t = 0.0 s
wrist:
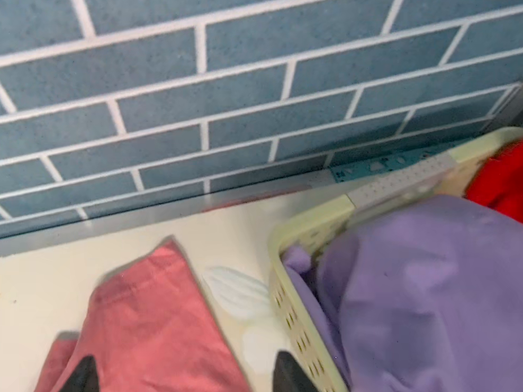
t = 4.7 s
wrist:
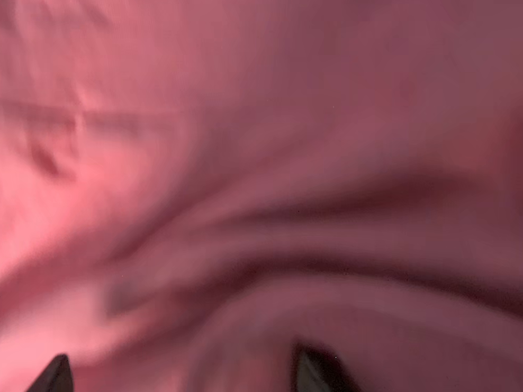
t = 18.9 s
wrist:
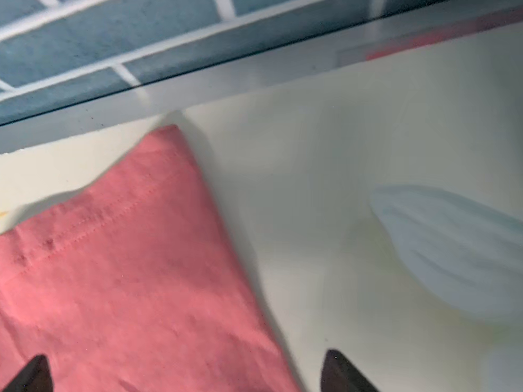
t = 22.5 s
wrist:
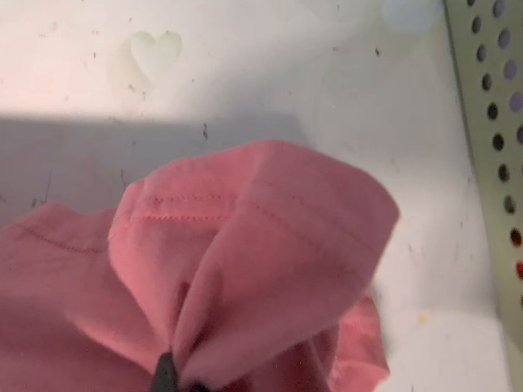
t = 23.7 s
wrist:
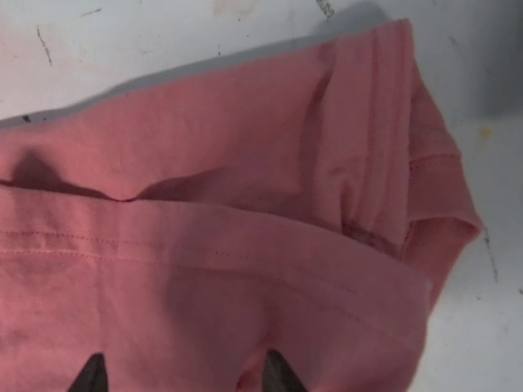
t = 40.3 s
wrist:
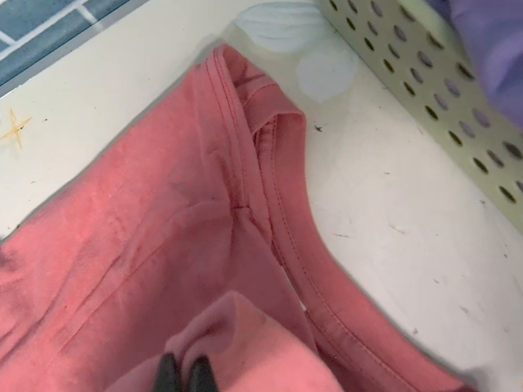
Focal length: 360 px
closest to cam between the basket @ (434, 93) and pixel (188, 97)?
The basket @ (434, 93).
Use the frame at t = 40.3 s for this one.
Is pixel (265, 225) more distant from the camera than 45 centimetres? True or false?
False.
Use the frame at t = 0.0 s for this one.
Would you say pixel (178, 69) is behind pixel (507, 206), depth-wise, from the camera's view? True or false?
False.
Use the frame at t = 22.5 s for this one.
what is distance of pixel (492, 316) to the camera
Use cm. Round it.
Roughly 24 centimetres.
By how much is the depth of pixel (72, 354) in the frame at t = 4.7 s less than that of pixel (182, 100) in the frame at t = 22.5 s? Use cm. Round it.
10 centimetres.
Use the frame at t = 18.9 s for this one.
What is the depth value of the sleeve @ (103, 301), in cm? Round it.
Roughly 15 centimetres.
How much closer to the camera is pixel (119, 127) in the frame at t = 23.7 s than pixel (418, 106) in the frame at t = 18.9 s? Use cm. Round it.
3 centimetres.
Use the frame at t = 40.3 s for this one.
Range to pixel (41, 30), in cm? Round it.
Roughly 25 centimetres.
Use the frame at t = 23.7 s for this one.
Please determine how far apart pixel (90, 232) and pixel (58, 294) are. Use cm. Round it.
Roughly 2 centimetres.
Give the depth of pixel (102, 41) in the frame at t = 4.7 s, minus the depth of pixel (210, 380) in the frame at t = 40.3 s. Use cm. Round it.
3 centimetres.
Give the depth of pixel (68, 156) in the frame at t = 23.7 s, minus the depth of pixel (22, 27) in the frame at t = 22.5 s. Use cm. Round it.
-8 centimetres.
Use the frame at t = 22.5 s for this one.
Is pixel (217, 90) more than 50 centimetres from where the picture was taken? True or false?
False.
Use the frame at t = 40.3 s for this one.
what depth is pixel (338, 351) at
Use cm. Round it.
Roughly 20 centimetres.
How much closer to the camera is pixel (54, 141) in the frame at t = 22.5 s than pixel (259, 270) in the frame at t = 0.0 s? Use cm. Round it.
11 centimetres.
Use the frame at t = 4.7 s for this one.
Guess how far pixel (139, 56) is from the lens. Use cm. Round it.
Roughly 12 centimetres.
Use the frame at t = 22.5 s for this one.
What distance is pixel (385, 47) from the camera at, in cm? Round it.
Roughly 24 centimetres.
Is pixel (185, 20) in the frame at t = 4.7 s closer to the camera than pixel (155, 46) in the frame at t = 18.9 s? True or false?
True.
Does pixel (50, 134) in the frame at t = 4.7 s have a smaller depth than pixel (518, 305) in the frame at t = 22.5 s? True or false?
True.
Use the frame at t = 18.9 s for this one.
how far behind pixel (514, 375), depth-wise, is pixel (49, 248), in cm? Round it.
Roughly 2 centimetres.
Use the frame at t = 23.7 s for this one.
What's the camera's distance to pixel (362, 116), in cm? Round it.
Roughly 13 centimetres.
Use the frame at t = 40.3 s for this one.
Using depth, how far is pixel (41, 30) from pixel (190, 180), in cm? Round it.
Roughly 18 centimetres.
